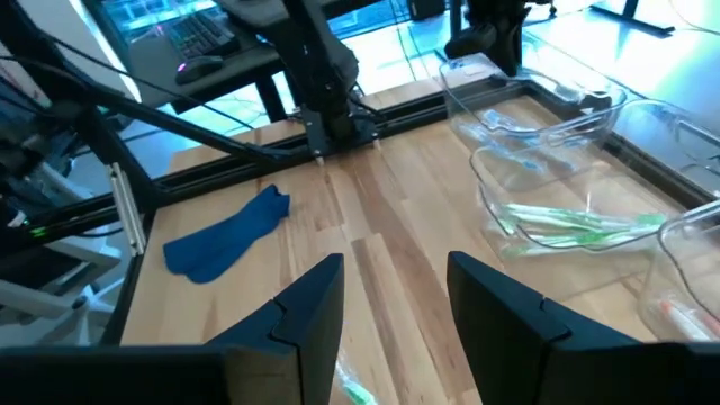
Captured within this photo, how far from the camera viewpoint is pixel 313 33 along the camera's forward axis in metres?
0.547

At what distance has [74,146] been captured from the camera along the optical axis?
278.3 cm

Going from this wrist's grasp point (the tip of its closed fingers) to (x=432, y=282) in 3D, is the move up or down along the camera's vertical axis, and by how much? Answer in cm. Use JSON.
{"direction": "down", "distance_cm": 7.8}

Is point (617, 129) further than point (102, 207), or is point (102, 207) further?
point (102, 207)

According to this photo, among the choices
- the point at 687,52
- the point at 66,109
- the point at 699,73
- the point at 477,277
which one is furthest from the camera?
the point at 687,52

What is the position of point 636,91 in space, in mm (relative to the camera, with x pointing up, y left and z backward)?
(641, -1562, -2095)

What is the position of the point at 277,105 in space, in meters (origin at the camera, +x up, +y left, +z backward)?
(0.388, 0.359, -1.456)

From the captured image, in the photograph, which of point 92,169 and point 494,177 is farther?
point 92,169

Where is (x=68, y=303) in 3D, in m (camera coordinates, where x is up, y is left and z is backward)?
(-0.303, 0.896, -1.080)

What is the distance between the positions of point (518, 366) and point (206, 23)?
4.542 ft

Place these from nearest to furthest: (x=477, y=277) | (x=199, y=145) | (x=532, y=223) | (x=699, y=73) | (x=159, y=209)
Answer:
1. (x=477, y=277)
2. (x=532, y=223)
3. (x=159, y=209)
4. (x=199, y=145)
5. (x=699, y=73)

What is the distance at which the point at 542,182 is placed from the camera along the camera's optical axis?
1.706 ft

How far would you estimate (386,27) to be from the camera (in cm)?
352.2

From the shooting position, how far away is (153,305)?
1.603 feet

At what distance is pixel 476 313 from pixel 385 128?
617mm

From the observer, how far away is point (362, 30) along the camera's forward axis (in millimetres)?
3494

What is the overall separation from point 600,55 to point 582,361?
306.6 centimetres

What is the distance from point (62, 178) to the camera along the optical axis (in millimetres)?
1196

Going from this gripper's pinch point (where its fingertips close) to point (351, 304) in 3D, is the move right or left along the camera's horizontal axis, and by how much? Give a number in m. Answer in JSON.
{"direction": "left", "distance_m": 0.029}

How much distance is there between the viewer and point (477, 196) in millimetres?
526

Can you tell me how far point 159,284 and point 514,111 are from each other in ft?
2.109

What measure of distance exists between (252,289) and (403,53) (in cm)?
294.0

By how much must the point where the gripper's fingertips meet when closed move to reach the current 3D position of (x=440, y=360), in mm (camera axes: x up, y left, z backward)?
(-141, -63, -257)

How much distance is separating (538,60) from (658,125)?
242.3cm

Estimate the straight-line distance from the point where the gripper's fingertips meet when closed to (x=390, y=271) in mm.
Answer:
356

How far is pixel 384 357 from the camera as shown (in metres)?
0.380

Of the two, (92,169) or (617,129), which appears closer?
(617,129)
